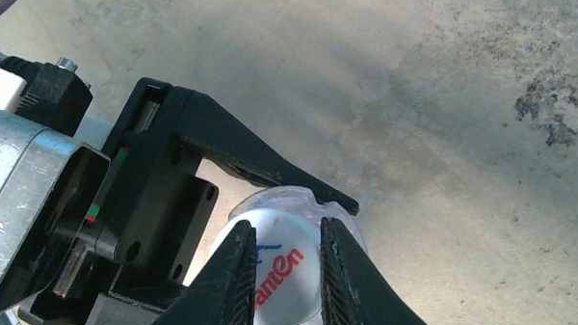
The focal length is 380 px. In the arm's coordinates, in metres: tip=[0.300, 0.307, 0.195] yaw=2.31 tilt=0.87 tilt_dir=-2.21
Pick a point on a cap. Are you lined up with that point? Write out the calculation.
Cap: at (285, 277)
Going straight down, the gripper lands at: (298, 240)
Gap right in the image: about -0.004 m
Gap up in the image: about -0.010 m
Image right, in the arm's axes = (cos(yaw), sin(yaw)) = (cos(2.31), sin(2.31)) = (-0.674, 0.739)
Image up, in the arm's axes = (-sin(yaw), cos(yaw)) = (-0.739, -0.674)
Move = gap right * image right + gap up * image up = -0.004 * (-0.674, 0.739) + (-0.010) * (-0.739, -0.674) = (0.010, 0.004) m
New position = tip + move = (0.300, 0.307) + (0.010, 0.004) = (0.310, 0.311) m
Length of the move = sqrt(0.010^2 + 0.004^2) = 0.011 m
Lined up (within 0.02 m)? 0.011 < 0.02, so yes
